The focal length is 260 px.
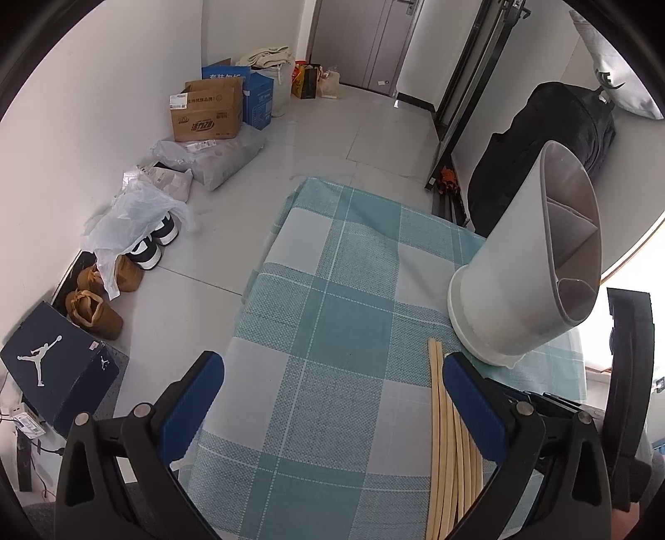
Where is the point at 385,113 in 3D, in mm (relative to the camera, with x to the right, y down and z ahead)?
(389, -1229, 1521)

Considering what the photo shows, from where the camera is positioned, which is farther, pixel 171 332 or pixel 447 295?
pixel 171 332

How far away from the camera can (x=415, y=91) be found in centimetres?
171.6

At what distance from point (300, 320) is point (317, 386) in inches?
2.03

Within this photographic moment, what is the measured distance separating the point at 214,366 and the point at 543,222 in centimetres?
18.7

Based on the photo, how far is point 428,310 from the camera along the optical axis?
222 mm

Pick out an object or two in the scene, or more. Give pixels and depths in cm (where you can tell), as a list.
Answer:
- black bag (553,137)
- chopsticks (449,449): 15.7 cm
- dark shoe box (54,370)
- holder (528,270): 12.4 cm
- cloth (333,332): 19.5 cm

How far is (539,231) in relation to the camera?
112 millimetres

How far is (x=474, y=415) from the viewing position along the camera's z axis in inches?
2.87

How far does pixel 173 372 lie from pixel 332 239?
0.536 m

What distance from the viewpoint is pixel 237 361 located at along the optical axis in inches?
6.62

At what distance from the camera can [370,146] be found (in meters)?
1.178

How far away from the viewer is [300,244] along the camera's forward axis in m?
0.233

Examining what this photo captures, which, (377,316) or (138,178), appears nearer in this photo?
(377,316)

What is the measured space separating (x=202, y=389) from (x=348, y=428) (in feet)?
0.373

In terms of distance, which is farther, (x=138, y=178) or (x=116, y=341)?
(x=138, y=178)

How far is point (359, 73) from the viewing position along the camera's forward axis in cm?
171.1

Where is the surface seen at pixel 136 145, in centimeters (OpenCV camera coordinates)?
(-69.4, -49.2, 61.1)
